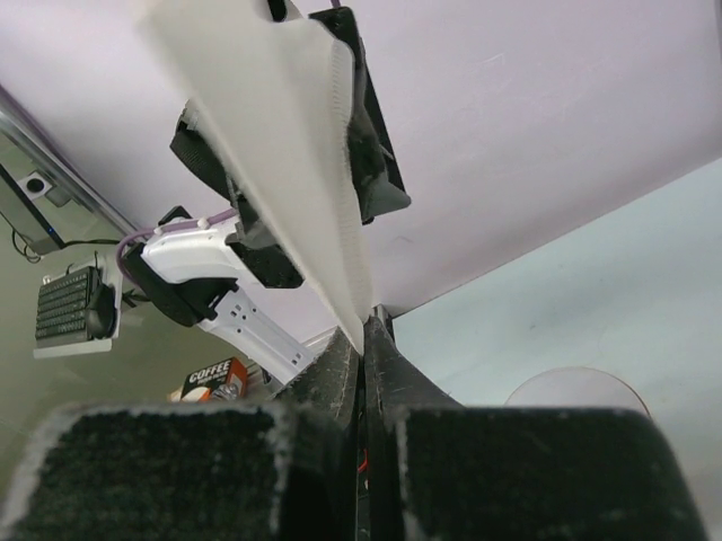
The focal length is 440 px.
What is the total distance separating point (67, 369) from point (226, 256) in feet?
6.485

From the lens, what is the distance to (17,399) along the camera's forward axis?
1.847 meters

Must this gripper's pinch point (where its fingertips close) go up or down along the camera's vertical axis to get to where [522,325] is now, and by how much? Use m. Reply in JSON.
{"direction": "down", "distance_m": 0.067}

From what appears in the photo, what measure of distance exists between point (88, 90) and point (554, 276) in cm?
81.2

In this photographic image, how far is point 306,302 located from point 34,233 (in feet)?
1.620

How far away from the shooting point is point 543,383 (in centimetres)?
38.3

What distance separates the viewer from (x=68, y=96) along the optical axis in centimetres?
68.9

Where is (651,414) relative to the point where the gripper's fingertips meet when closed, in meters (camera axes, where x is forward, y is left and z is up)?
(0.362, -0.336, -0.149)

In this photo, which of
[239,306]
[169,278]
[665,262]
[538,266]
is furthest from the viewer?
[538,266]

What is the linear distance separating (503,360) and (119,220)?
71.5cm

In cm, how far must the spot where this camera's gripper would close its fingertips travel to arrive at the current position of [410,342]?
69.4

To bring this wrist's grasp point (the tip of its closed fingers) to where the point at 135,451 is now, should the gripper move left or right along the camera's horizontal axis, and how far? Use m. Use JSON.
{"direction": "left", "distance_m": 0.016}

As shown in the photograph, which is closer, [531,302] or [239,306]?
[239,306]

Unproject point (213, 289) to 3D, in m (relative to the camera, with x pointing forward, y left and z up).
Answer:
(0.561, 0.194, -0.020)

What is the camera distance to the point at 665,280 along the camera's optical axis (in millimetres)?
625

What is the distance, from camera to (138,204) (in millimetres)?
796

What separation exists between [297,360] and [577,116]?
608 millimetres

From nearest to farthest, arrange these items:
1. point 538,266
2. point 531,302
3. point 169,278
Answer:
1. point 169,278
2. point 531,302
3. point 538,266

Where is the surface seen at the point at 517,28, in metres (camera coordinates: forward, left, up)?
(0.662, -0.229, 0.371)

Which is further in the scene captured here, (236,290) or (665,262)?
(665,262)

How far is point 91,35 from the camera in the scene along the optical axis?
2.100 ft

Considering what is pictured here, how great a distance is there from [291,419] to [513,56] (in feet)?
2.539

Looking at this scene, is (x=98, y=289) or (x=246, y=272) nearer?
(x=246, y=272)

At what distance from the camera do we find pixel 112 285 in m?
0.830

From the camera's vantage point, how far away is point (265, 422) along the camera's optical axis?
0.110ft

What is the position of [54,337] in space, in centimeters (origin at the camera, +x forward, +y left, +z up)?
(89.1, 63.6, -13.2)

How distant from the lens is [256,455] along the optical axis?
3.2 centimetres
